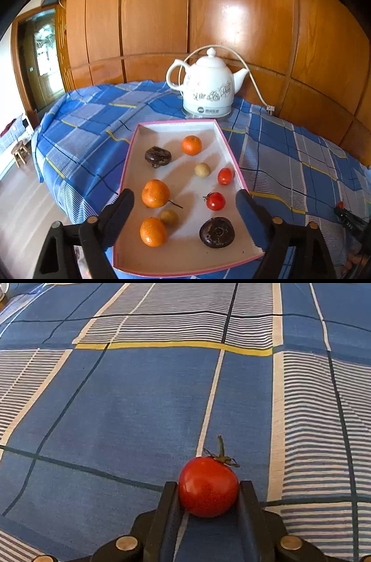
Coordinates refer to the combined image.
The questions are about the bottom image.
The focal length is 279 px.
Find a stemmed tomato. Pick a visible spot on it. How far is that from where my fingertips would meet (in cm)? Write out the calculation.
Where the fingertips would meet: at (209, 493), depth ≈ 12.9 cm
Stemmed tomato: at (207, 490), depth ≈ 10.9 cm
Forward = object depth − fingertip depth = 10.9 − 12.9 = -2.0 cm
Right of the fingertips ≈ -0.1 cm
Down from the fingertips ≈ -0.7 cm
Total distance = √(forward² + right² + down²) = √((-2.0)² + (-0.1)² + (-0.7)²) = 2.1 cm
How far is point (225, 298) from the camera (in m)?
0.245
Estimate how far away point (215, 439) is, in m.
0.146
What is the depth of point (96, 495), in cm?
12.8
